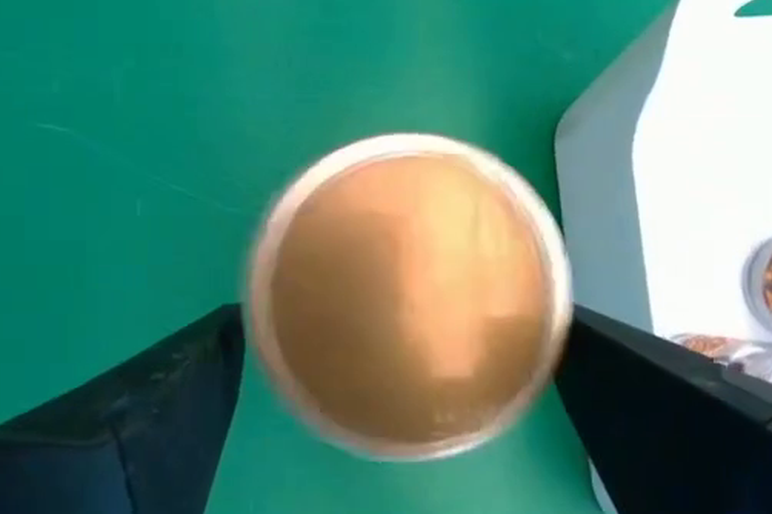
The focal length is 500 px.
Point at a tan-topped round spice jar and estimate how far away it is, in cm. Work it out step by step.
Location: (408, 291)
Edges: (295, 410), (523, 181)
Size in pixels = √((523 - 295)² + (410 - 181)²) = 323 px
Real size ≈ 5.7 cm
Distance = focal length × real size / size in pixels = 500 × 5.7 / 323 = 8.8 cm
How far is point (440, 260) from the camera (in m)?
0.085
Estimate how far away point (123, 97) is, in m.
0.196
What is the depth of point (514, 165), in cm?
20.4
